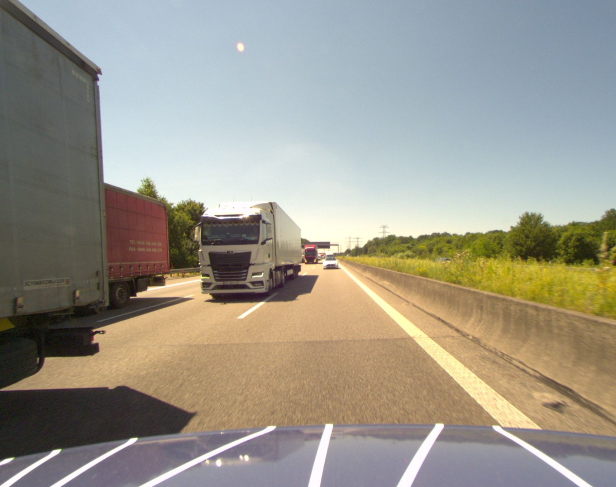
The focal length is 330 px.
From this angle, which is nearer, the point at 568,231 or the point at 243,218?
the point at 243,218

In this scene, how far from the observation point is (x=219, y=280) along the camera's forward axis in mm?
12291

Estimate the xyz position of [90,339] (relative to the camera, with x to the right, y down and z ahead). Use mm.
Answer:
(-2730, 1228, 4256)

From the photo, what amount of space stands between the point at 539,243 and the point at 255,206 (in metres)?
71.7

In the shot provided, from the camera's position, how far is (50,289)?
11.5 ft

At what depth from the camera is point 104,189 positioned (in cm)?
448

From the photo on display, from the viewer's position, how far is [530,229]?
63.9 metres

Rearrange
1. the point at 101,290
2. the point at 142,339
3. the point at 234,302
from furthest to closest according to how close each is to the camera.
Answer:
the point at 234,302
the point at 142,339
the point at 101,290

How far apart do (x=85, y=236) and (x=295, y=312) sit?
6465 millimetres

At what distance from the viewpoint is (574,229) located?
6959cm

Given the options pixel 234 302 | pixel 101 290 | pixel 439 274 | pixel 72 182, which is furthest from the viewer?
pixel 234 302

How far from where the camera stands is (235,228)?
1433 cm

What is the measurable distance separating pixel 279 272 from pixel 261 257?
3940 millimetres

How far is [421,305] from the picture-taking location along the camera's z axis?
8680 mm

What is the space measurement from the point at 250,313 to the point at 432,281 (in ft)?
18.1

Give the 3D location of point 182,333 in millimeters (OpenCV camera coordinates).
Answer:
(-2890, 2085, 7669)

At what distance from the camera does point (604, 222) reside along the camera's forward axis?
75491 mm

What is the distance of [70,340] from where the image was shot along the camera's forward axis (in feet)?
14.0

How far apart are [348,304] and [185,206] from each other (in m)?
49.0

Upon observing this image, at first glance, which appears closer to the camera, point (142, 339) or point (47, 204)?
point (47, 204)

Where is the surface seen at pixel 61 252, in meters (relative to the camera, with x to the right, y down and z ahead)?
(-2.62, 0.10, 3.68)

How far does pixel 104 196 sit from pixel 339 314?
6.44 metres

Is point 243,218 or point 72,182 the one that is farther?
point 243,218
